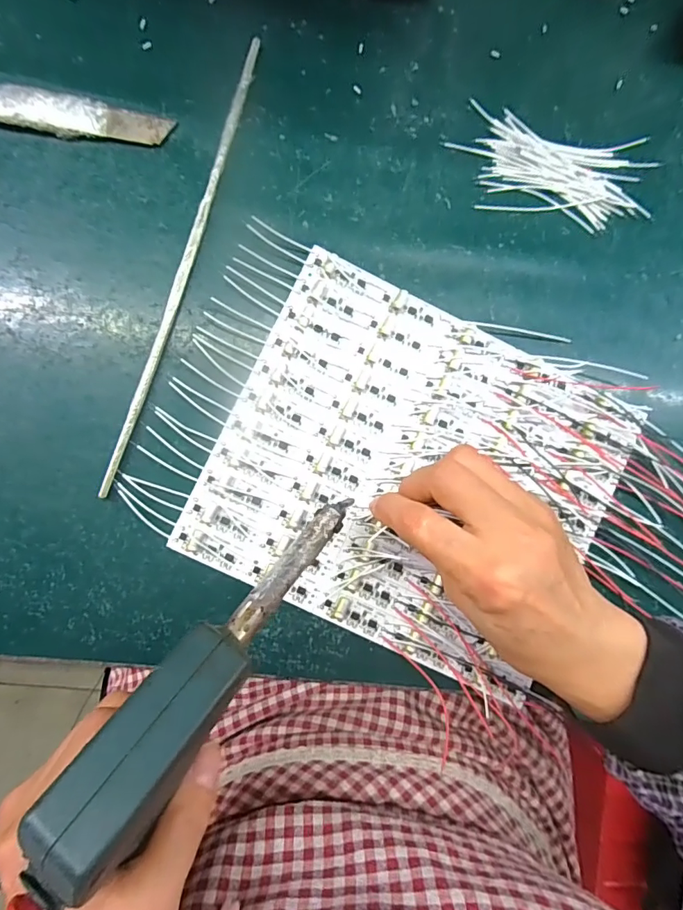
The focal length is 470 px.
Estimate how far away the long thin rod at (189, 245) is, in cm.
26.8
